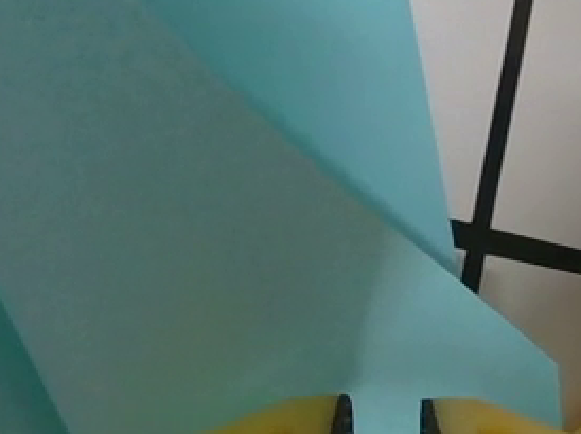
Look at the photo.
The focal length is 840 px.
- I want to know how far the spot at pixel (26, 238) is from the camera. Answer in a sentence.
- Seen from the camera, the spot at pixel (26, 238) lies at a depth of 9.2 centimeters.
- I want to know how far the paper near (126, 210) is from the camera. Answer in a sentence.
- Seen from the camera, the paper near (126, 210) lies at a depth of 9.6 centimeters.
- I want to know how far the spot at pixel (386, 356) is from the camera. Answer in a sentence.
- Seen from the camera, the spot at pixel (386, 356) lies at a depth of 11.3 centimeters.
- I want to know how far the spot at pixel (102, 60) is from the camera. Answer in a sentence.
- Seen from the camera, the spot at pixel (102, 60) lies at a depth of 9.3 centimeters.
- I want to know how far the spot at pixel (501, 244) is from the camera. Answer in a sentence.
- Seen from the camera, the spot at pixel (501, 244) lies at a depth of 12.6 centimeters.
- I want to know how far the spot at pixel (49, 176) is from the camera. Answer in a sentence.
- Seen from the camera, the spot at pixel (49, 176) lies at a depth of 9.2 centimeters.
